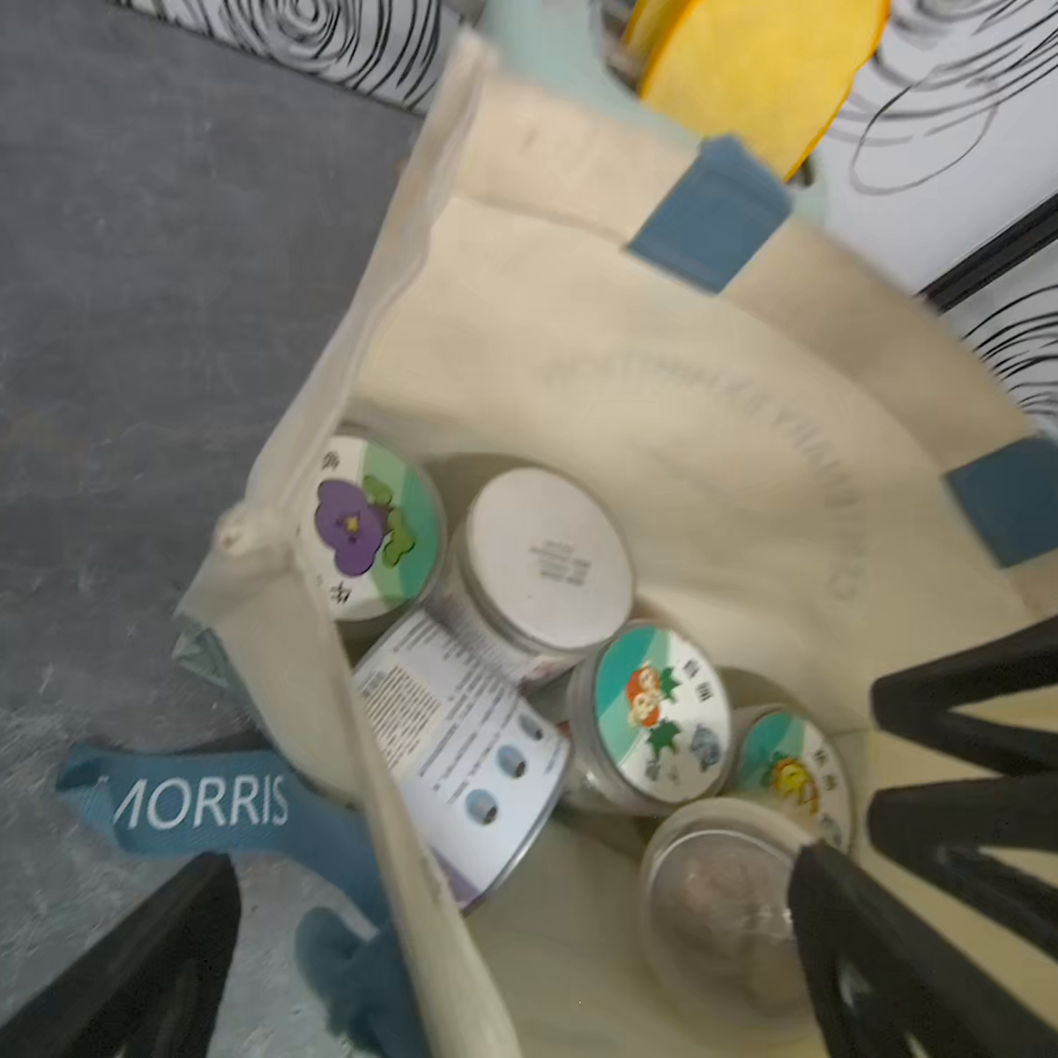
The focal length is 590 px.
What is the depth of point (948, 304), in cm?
74.4
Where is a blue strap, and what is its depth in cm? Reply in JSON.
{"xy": [722, 211], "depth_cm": 17.8}
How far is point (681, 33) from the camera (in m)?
0.29
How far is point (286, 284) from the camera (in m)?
0.37
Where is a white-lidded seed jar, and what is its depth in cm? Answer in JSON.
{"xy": [534, 589], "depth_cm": 24.7}
